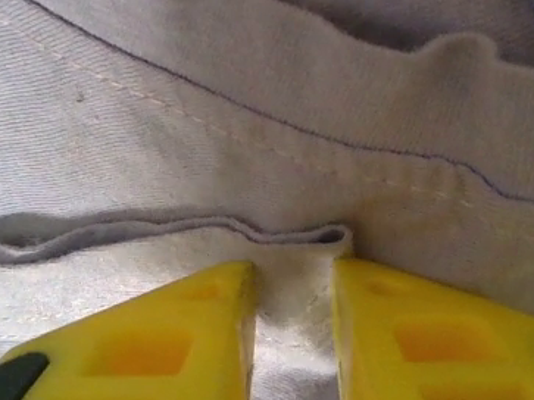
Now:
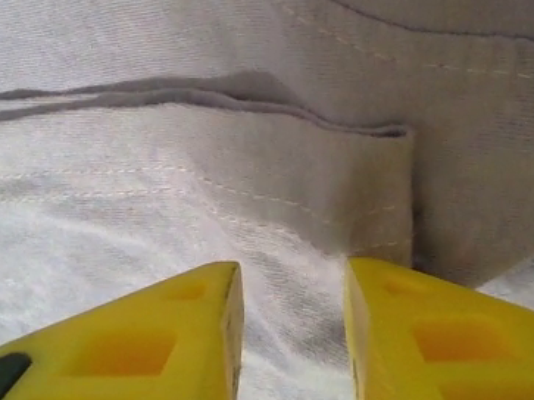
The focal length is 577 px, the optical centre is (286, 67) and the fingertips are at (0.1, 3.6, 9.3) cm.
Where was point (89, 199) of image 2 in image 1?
[4, 341]
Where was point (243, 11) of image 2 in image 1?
[155, 140]
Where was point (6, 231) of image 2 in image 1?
out of view
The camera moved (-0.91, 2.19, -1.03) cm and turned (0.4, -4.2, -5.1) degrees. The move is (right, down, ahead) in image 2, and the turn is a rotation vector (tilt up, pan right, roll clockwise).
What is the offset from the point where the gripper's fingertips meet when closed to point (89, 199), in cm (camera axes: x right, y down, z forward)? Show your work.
Match in image 1: (4, 341)
Lens distortion: small
Corrected for the turn = (4, 341) rotated by (-0.4, 4.2, 5.1) degrees = (31, 313)
Disparity in y = 313 - 199 = 114 px
Pixels from centre = 313 - 67 = 246 px
Depth = (focal length * move down - pixels from centre * move ahead) / disparity = (577 * 2.19 - 246 * (-1.03)) / 114 = (1263.63 - (-253.38)) / 114 = 1517.01 / 114 = 13.3 cm
Right of the camera = (x - centre x) * depth / focal length = (89 - 286) * 13.3 / 577 = -4.5 cm
Down from the camera = (y - centre y) * depth / focal length = (199 - 67) * 13.3 / 577 = 3.0 cm
From the fingertips = (right, down, depth) - fingertips = (-4.5, 3.0, 13.3) - (0.1, 3.6, 9.3) = (-4.6, -0.6, 4.0) cm
Between the fingers? no
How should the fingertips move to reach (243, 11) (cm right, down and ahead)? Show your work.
Match in image 1: (155, 140)
Lens distortion: small
Corrected for the turn = (155, 140) rotated by (-0.4, 4.2, 5.1) degrees = (193, 133)
Disparity in y = 133 - 11 = 122 px
Pixels from centre = 133 - 67 = 66 px
Depth = (focal length * move down - pixels from centre * move ahead) / disparity = (577 * 2.19 - 66 * (-1.03)) / 122 = (1263.63 - (-67.98)) / 122 = 1331.61 / 122 = 10.9 cm
Right of the camera = (x - centre x) * depth / focal length = (243 - 286) * 10.9 / 577 = -0.8 cm
Down from the camera = (y - centre y) * depth / focal length = (11 - 67) * 10.9 / 577 = -1.1 cm
From the fingertips = (right, down, depth) - fingertips = (-0.8, -1.1, 10.9) - (0.1, 3.6, 9.3) = (-0.9, -4.7, 1.6) cm
Between the fingers? no
